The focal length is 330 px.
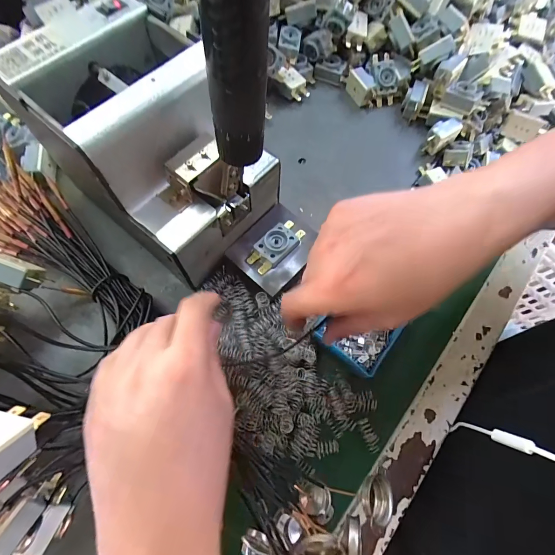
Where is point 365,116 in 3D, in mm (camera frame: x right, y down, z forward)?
(111, -203, 417)

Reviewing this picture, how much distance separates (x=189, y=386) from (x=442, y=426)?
26.1 centimetres

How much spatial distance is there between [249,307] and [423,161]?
10.69 inches

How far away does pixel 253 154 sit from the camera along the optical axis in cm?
23.1

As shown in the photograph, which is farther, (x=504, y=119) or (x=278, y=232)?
(x=504, y=119)

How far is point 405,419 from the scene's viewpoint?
0.32 metres

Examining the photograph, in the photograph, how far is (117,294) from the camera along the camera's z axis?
299 mm

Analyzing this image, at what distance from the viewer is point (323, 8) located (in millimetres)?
416

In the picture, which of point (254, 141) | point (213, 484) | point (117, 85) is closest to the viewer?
point (213, 484)

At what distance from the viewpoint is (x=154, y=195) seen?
271 mm

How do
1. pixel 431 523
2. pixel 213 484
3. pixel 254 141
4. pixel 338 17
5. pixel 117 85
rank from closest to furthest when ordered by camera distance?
pixel 213 484 → pixel 254 141 → pixel 117 85 → pixel 431 523 → pixel 338 17

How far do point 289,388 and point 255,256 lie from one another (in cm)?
12.6

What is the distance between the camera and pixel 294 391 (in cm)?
30.2

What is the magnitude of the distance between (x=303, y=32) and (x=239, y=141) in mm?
314

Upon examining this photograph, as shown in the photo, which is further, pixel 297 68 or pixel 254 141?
pixel 297 68

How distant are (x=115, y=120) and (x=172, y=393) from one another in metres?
0.17

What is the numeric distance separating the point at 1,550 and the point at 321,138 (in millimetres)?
446

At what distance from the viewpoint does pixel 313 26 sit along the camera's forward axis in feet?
1.39

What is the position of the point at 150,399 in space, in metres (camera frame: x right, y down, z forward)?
(-0.065, 0.063, 0.170)

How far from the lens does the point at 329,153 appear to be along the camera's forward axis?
1.294ft

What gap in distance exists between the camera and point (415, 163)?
0.39 m

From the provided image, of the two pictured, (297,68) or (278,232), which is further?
(297,68)

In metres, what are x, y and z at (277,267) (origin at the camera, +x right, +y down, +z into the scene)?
(0.000, -0.009, 0.310)
